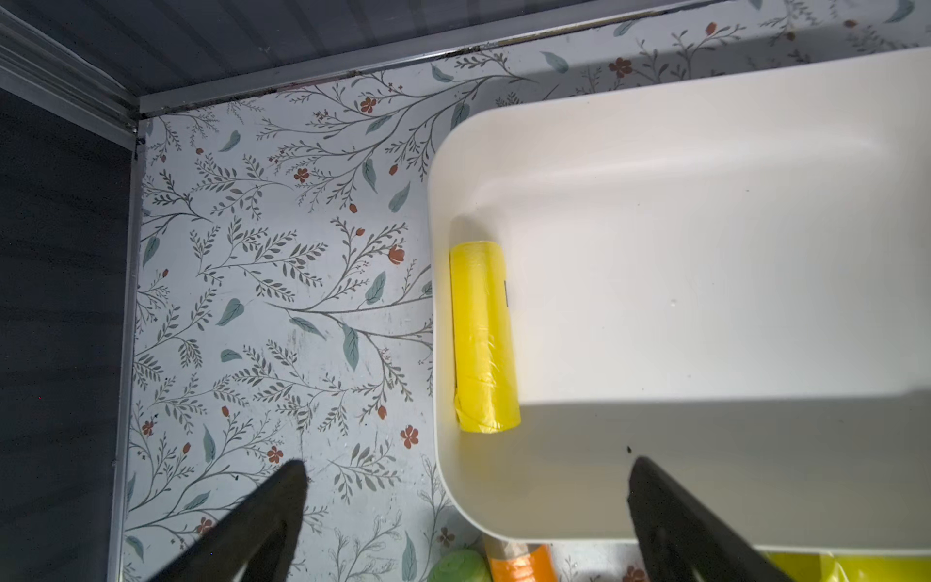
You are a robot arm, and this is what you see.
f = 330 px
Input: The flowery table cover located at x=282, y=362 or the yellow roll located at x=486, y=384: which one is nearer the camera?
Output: yellow roll
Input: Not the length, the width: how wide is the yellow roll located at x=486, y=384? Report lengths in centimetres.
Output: 4.2
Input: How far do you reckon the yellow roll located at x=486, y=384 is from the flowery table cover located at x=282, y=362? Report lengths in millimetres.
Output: 199
